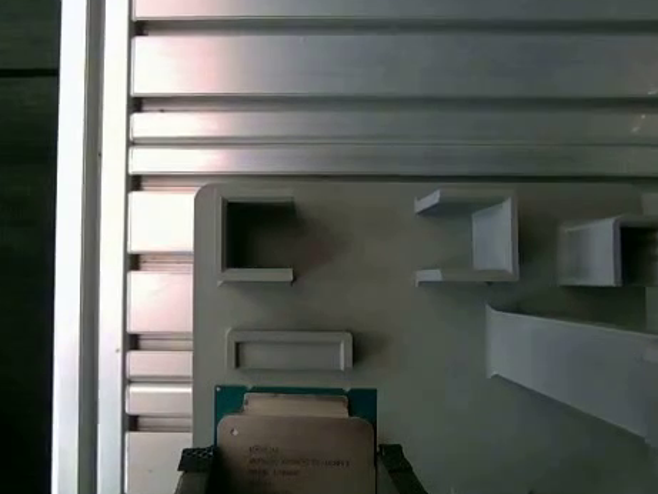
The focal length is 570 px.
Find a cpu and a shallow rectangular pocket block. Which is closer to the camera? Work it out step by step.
Cpu: pixel (294, 484), depth: about 15.1 cm
Shallow rectangular pocket block: pixel (287, 351), depth: about 26.4 cm
Depths: 15.1 < 26.4
Closer to the camera: cpu
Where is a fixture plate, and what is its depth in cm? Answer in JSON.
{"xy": [406, 327], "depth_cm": 27.2}
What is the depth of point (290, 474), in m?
0.151
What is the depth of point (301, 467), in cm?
15.1
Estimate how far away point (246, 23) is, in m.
0.289
